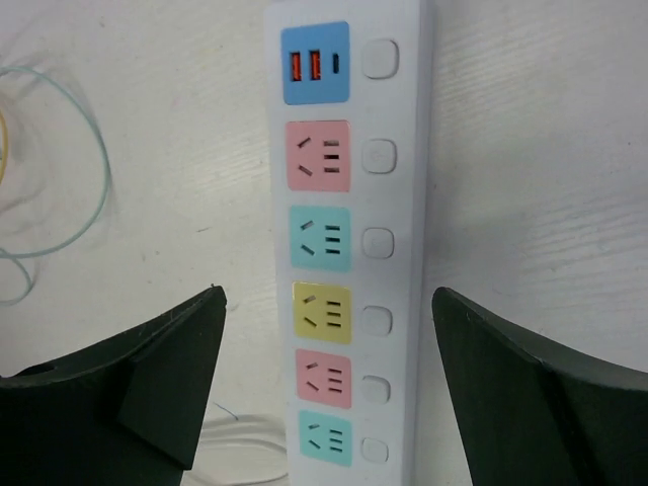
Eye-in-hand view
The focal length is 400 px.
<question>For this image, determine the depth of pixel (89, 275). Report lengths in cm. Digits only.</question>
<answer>32.3</answer>
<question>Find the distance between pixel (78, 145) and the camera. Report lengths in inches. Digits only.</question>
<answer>11.4</answer>
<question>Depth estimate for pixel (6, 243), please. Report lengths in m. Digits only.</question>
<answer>0.351</answer>
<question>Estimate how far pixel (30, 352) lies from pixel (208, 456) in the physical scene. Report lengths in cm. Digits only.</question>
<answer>21.1</answer>
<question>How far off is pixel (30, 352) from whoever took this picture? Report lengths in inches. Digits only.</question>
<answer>15.1</answer>
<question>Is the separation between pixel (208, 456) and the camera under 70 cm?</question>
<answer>Yep</answer>
